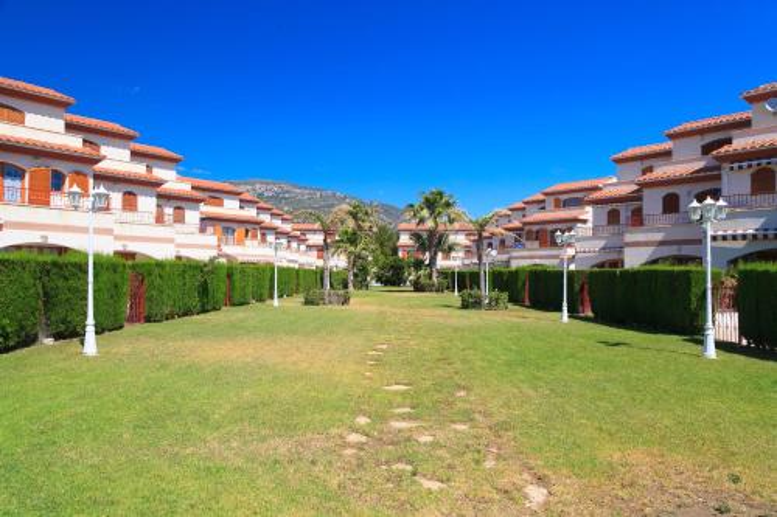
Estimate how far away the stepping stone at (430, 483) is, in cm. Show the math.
Opposite edges: (415, 478), (445, 486)
Physical span ≈ 28.2 cm
Apparent span = √((445 - 415)² + (486 - 478)²) = 31 px
Focal length ≈ 570 px
Depth = focal length · physical span / apparent span = 570 · 28.2 / 31 = 518.5 cm
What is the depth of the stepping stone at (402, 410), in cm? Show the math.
Opposite edges: (391, 411), (414, 410)
Physical span ≈ 32.2 cm
Apparent span = √((414 - 391)² + (411 - 410)²) = 23 px
Depth = focal length · physical span / apparent span = 570 · 32.2 / 23 = 798.0 cm
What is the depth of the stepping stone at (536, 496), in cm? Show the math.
Opposite edges: (524, 495), (549, 495)
Physical span ≈ 21.4 cm
Apparent span = 549 - 524 = 25 px
Depth = focal length · physical span / apparent span = 570 · 21.4 / 25 = 487.9 cm
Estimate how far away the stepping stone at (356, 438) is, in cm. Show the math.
Opposite edges: (345, 437), (368, 439)
Physical span ≈ 26.6 cm
Apparent span = √((368 - 345)² + (439 - 437)²) = 23 px
Depth = focal length · physical span / apparent span = 570 · 26.6 / 23 = 659.2 cm
